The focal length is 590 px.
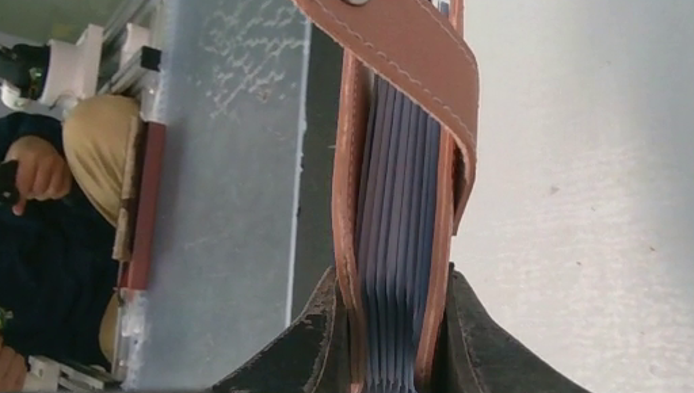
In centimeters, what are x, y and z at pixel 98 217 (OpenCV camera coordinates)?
(-44.6, 3.9, 110.3)

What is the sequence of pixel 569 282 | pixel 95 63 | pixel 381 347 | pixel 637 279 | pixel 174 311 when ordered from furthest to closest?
pixel 95 63, pixel 174 311, pixel 569 282, pixel 637 279, pixel 381 347

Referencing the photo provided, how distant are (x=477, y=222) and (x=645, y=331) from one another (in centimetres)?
10.3

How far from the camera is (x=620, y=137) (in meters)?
0.23

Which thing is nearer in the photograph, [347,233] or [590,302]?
[347,233]

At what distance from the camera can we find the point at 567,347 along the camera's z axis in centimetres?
24.0

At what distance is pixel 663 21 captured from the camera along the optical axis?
0.23 m

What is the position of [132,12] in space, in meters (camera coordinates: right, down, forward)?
(-0.313, -0.269, 0.901)

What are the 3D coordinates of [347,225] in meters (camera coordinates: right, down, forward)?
(0.000, 0.006, 0.118)

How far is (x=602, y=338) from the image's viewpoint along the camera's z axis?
0.23m

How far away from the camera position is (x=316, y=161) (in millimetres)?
427

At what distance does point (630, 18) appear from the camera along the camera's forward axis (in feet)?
0.79

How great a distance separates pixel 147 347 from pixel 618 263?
573 millimetres

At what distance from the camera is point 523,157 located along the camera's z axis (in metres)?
0.28

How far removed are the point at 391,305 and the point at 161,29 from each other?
2.580 ft

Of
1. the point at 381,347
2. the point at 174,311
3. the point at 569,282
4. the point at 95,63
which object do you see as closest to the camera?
the point at 381,347

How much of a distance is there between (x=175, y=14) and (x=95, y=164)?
243mm

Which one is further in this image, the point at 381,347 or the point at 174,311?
the point at 174,311

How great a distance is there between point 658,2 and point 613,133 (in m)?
0.06

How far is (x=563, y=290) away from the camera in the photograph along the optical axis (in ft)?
0.81

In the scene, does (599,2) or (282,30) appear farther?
(282,30)

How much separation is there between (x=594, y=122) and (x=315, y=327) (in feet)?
0.62

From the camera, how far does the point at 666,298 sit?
20.8 cm
